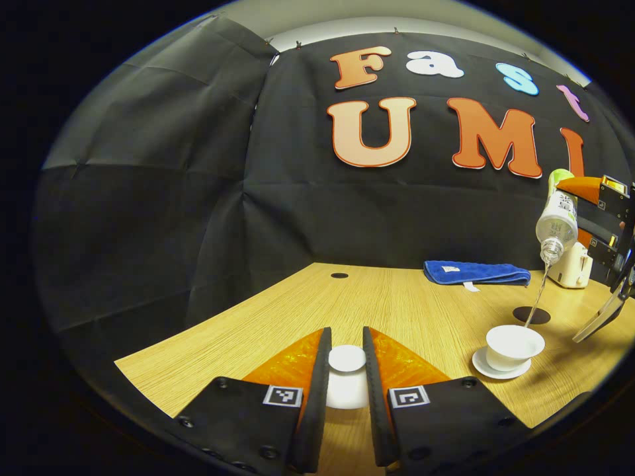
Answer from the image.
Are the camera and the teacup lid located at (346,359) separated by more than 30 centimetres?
No.
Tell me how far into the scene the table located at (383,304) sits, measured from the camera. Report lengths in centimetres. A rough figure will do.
The table located at (383,304) sits about 45 centimetres away.
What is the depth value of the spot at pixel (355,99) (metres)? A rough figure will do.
Maybe 0.62 metres.
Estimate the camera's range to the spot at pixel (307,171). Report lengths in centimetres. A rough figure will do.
73 centimetres, roughly.
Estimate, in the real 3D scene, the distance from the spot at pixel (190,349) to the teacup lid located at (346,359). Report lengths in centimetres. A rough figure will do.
I'd say 27 centimetres.
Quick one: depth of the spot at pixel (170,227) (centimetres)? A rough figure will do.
It's 47 centimetres away.
